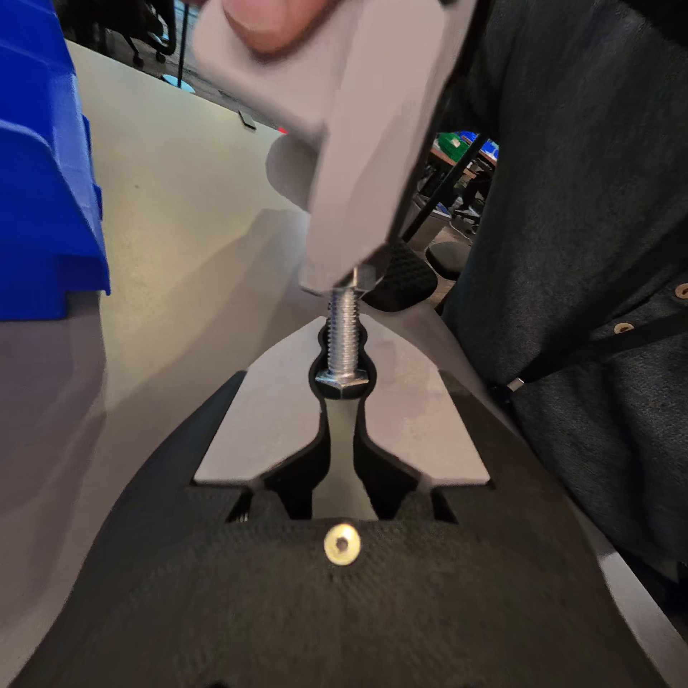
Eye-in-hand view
1. Can you tell how far point column 146, row 423 is from the camera in centimetres? Number only.
14.5
2. Can you tell how far point column 683, row 519 is from the camera in centimetres? Number only.
21.9
3. Can you tell how far point column 225, row 44 is from the camera in centimetres? Number only.
6.0
4. Can you tell how far point column 169, row 392 is from the camera in centimetres? Number only.
16.0
5. Can you tell how far point column 629, row 75 is from the camera in centimetres? Number only.
20.8
6. Can you tell how far point column 545, row 450 is from the camera in centimetres? Number only.
28.3
7. Taking depth into account, what's the distance between point column 169, row 392 and point column 629, row 75 in centimetres? Number only.
37.7
